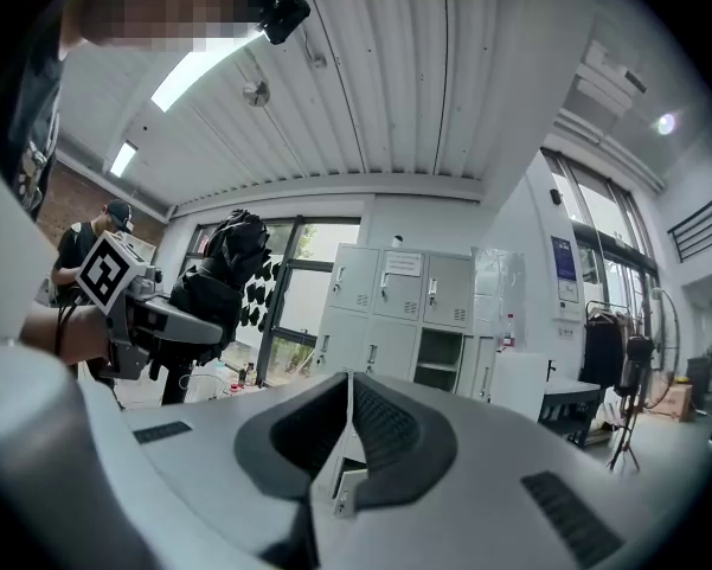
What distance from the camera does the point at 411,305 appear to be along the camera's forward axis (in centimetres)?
103.4

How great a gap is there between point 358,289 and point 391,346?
1.310ft

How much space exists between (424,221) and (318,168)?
1334 millimetres

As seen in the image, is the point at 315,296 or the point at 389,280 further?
the point at 315,296

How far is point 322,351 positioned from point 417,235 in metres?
1.311

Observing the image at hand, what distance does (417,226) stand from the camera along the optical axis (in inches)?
64.49

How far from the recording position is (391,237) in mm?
1661

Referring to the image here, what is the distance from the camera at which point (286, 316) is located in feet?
6.678

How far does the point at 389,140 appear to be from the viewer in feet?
4.455

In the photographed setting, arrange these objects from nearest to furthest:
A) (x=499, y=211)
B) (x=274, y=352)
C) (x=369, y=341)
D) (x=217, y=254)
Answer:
(x=217, y=254)
(x=369, y=341)
(x=499, y=211)
(x=274, y=352)

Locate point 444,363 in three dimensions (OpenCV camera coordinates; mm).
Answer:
(625, 549, 1131)

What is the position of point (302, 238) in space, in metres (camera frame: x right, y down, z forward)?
(-0.699, -0.608, 2.240)

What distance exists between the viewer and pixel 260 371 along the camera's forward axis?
1.849 meters

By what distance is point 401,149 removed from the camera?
143.5cm

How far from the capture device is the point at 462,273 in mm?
1013

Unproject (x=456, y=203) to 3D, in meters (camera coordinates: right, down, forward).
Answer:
(1.051, -0.844, 1.624)

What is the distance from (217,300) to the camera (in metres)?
0.176

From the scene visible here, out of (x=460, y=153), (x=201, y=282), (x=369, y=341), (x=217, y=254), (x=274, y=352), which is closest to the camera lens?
(x=201, y=282)

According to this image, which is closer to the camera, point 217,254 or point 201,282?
point 201,282

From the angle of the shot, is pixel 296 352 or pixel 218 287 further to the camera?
pixel 296 352

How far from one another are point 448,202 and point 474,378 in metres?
1.645

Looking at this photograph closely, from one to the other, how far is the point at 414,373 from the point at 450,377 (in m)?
0.263

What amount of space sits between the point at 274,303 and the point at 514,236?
2.731 m
